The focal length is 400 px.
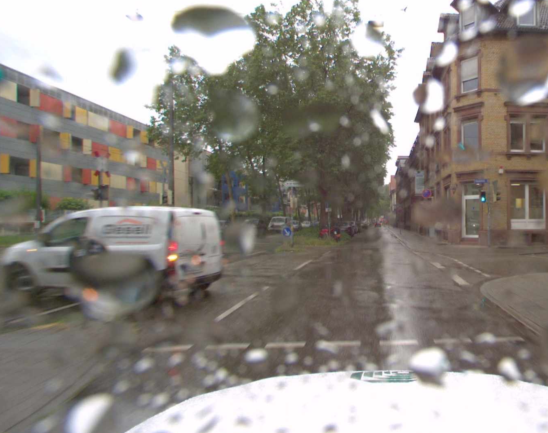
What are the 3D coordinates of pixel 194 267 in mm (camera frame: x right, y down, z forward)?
(-1373, 947, 8024)

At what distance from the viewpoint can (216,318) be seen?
8269 mm

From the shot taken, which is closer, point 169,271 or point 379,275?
point 169,271

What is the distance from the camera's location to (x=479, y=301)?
6639 mm

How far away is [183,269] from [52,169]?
35.9 meters

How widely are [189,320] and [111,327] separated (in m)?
1.59

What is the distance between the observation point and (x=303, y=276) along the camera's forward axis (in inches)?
871

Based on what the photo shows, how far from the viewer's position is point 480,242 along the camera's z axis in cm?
1876

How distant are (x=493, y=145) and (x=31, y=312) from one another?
63.3 ft

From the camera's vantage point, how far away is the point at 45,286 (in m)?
9.17

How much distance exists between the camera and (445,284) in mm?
8389

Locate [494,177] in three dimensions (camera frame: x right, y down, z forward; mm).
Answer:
(11412, -2037, 18565)

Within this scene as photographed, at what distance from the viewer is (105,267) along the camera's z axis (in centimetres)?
644

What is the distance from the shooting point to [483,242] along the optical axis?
734 inches

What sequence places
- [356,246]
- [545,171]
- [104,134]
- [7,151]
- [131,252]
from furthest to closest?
[7,151] → [356,246] → [104,134] → [545,171] → [131,252]

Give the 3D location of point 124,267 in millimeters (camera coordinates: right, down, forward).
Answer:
(-2505, 895, 7920)

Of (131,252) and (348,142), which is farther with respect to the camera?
(348,142)

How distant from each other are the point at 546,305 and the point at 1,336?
7.85 meters

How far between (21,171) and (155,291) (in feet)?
114

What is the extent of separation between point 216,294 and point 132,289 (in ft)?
4.69

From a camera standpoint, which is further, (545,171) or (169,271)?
(545,171)

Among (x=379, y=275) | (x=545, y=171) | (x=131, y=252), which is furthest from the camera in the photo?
(x=545, y=171)

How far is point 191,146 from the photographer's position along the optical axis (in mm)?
32289
